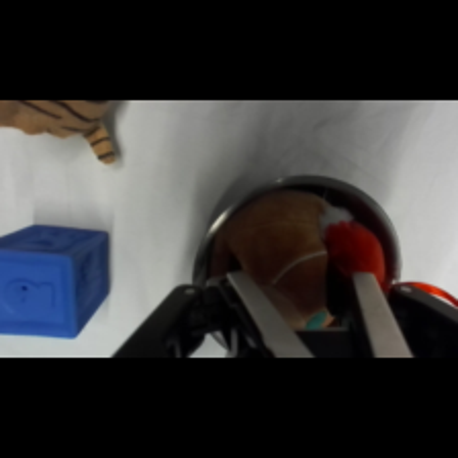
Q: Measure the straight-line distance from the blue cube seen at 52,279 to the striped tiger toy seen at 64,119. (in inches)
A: The actual distance between the blue cube seen at 52,279 and the striped tiger toy seen at 64,119 is close to 3.5 inches.
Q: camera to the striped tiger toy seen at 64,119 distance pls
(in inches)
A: From where the picture was taken, the striped tiger toy seen at 64,119 is about 5.1 inches away.
